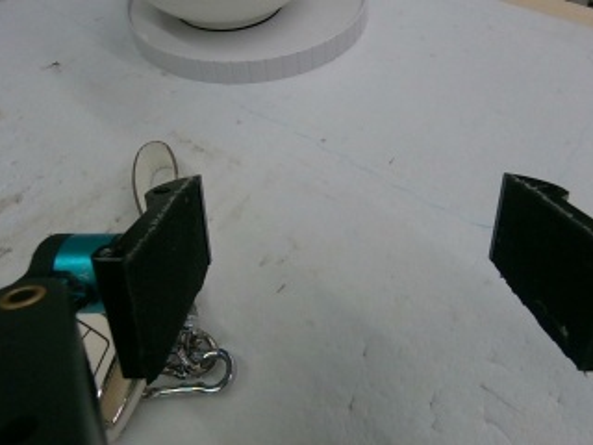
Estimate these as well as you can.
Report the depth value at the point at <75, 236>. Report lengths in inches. Around 3.4 inches.
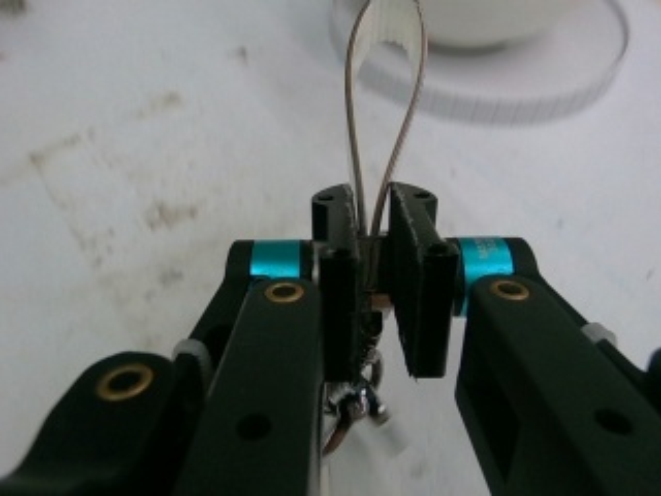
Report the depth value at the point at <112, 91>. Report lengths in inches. Around 9.1 inches.
